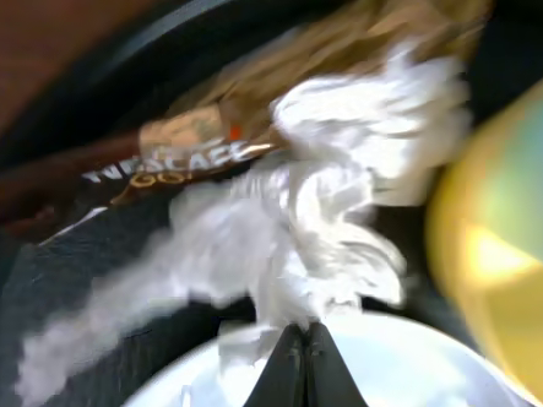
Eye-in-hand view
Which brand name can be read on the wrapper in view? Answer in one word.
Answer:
Nescafé
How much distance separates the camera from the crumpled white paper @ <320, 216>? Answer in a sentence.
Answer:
The crumpled white paper @ <320, 216> is at a depth of 12.5 cm.
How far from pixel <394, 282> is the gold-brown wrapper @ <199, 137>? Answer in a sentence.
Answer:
As the crow flies, the gold-brown wrapper @ <199, 137> to pixel <394, 282> is 8.0 cm.
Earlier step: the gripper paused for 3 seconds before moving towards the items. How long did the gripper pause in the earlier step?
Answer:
The gripper paused for 3 seconds.
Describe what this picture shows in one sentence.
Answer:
A dark gripper tip is in front of a crumpled white item, with a brown and gold Nescafé wrapper, a rounded white object and a yellow and pale green object around it on a dark surface.
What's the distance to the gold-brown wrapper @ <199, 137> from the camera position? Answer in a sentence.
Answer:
The distance from the camera to the gold-brown wrapper @ <199, 137> comes out to 12.2 cm.
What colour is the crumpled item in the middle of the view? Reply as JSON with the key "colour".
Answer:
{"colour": "white"}
